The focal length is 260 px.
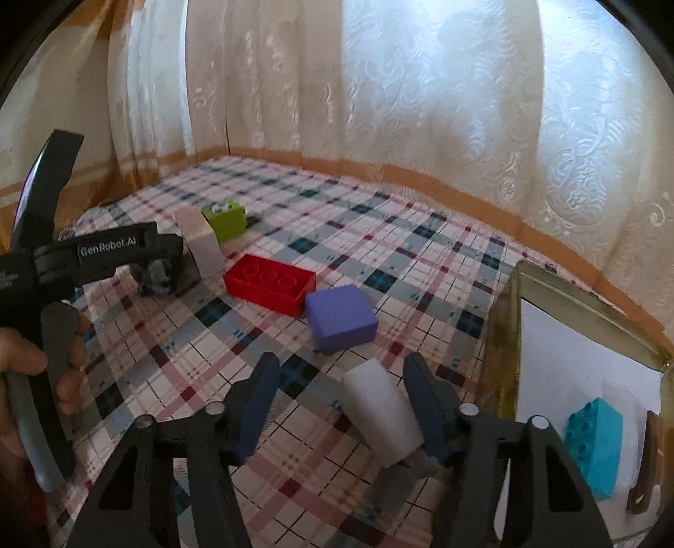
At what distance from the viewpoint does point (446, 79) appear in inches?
9.04

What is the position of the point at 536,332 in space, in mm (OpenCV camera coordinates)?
(160, 34, 165)

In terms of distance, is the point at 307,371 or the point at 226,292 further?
the point at 226,292

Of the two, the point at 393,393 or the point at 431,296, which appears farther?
the point at 431,296

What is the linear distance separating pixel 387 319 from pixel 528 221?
25.7 centimetres

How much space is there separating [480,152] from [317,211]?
221 mm

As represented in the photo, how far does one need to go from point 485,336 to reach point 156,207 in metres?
0.461

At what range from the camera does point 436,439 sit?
69 millimetres

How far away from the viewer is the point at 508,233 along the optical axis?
29.1cm

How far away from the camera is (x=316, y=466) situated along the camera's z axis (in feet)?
0.360

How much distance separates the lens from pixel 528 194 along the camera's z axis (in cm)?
24.8

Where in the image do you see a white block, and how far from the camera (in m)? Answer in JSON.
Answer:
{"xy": [383, 417], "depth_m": 0.098}

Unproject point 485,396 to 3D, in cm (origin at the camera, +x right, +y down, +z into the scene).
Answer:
(8.3, 6.1, 12.3)

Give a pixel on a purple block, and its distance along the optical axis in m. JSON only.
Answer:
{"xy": [341, 318], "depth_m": 0.160}

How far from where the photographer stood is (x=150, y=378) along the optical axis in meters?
0.132

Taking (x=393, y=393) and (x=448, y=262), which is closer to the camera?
(x=393, y=393)

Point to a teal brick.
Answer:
[594, 447]

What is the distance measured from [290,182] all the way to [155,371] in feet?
1.087

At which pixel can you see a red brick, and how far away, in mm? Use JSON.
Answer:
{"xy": [270, 285], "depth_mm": 180}

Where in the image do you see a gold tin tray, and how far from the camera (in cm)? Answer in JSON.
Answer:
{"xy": [506, 321], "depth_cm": 14.2}

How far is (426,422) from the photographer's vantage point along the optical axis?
0.079m

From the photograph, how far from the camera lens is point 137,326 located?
0.161 meters
